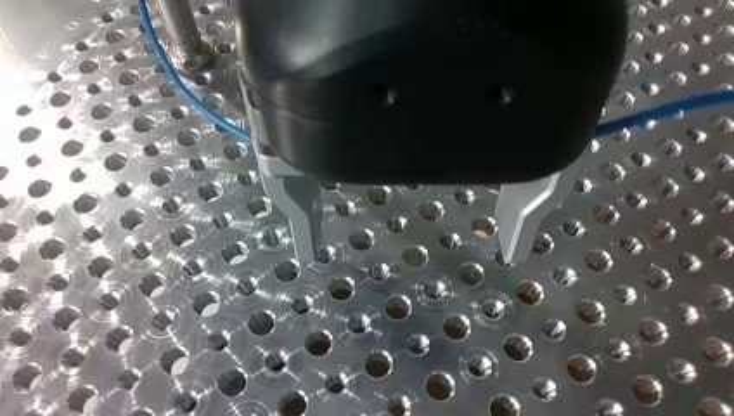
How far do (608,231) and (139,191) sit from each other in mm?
174

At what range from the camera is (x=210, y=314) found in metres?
0.17

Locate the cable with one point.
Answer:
[186, 96]

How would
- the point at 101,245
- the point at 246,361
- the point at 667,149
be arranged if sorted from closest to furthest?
the point at 246,361
the point at 101,245
the point at 667,149

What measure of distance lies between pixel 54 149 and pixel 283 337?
0.401 ft

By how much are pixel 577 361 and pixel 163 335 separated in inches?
5.24

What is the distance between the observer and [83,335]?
0.17 metres

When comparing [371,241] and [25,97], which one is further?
[25,97]

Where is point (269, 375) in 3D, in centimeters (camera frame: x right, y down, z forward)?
(-3.2, 4.7, 16.4)

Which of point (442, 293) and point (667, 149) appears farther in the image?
point (667, 149)

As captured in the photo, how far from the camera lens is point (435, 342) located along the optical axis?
0.17 metres

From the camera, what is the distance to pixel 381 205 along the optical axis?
0.20 meters

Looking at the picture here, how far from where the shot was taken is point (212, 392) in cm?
16.2

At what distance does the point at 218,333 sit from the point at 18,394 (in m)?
0.06

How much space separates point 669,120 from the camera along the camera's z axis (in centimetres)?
21.7

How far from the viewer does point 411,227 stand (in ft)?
0.63

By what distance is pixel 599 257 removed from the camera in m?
0.19

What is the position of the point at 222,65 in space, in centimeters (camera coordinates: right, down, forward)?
(-6.6, -7.0, 23.1)
